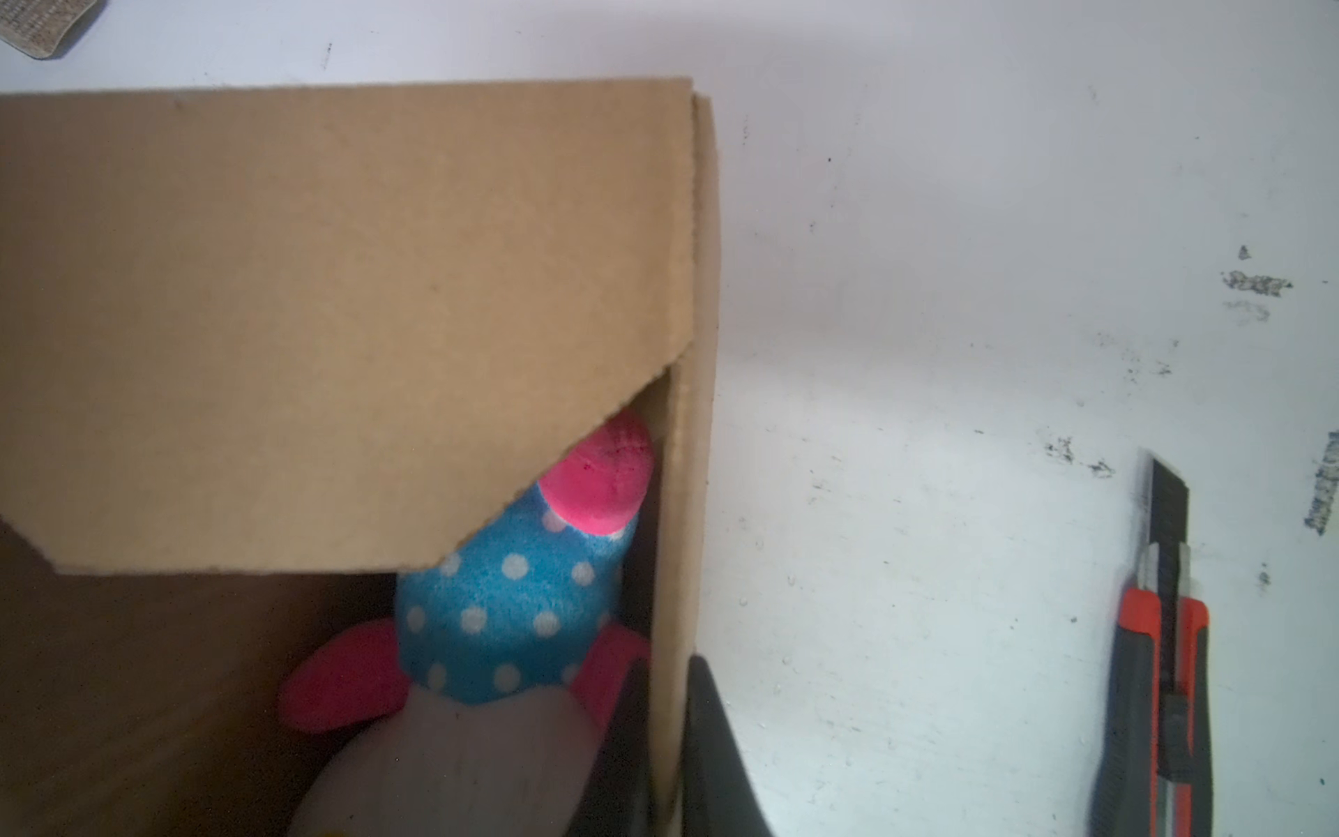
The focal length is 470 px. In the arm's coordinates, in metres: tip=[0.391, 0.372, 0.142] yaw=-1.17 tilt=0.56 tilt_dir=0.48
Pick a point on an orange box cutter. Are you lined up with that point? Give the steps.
Orange box cutter: pixel (1159, 653)
Going straight down, the gripper lands at: (677, 550)
Error right in the picture ~ 0.210 m
Error up in the picture ~ -0.040 m
Picture right, in the arm's axes = (cos(yaw), sin(yaw)) = (cos(-1.17), sin(-1.17)) = (0.390, -0.921)
Picture up, in the arm's axes = (-sin(yaw), cos(yaw)) = (0.921, 0.390)
Move = error right * picture right + error up * picture up = 0.210 * (0.390, -0.921) + (-0.040) * (0.921, 0.390) = (0.045, -0.209) m
Target = tip + move = (0.391, 0.372) + (0.045, -0.209) = (0.436, 0.163) m
Distance to move = sqrt(0.045**2 + (-0.209)**2) = 0.214 m
Lined up (within 0.02 m)? 0.214 >= 0.02, so no
